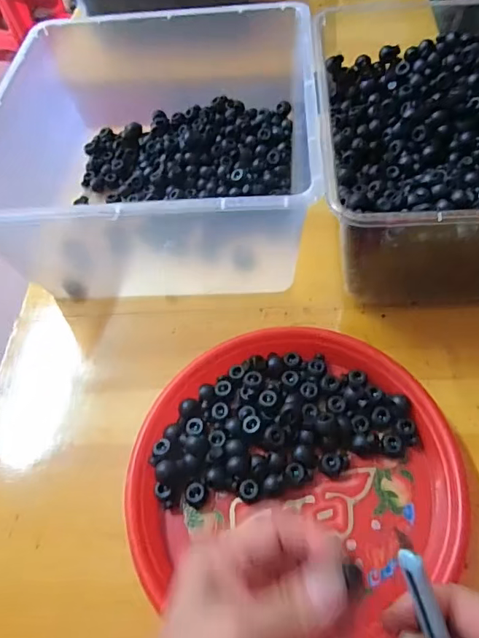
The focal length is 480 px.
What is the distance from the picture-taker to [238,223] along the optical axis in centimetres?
50.5

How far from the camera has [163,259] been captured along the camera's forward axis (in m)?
0.500

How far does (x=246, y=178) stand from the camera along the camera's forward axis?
51.2 cm

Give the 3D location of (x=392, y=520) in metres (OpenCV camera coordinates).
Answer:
(0.111, 0.146, 0.350)

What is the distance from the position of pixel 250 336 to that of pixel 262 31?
0.464 meters

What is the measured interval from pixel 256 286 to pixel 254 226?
7.0 centimetres

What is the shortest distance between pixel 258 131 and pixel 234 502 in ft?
1.298

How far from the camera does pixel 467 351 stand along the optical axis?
1.350ft

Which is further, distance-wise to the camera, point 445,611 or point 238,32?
point 238,32

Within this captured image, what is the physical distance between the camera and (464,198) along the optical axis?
0.380m

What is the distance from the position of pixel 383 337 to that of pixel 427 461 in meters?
0.113

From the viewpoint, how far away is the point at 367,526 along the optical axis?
1.154 ft

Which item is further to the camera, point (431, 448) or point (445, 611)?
point (431, 448)

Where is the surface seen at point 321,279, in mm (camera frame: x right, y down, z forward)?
(82, -40, 475)

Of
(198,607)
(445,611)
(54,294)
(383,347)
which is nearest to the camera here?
(198,607)

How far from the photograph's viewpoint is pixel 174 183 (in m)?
0.541

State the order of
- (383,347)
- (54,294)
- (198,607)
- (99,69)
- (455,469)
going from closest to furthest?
(198,607) → (455,469) → (383,347) → (54,294) → (99,69)

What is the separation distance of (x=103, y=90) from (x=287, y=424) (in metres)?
0.472

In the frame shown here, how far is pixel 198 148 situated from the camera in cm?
54.8

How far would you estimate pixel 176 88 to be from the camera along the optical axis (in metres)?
0.646

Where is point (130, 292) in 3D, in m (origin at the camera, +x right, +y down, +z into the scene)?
(-0.108, -0.027, 0.481)

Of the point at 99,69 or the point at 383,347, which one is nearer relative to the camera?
the point at 383,347

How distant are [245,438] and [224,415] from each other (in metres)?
0.030
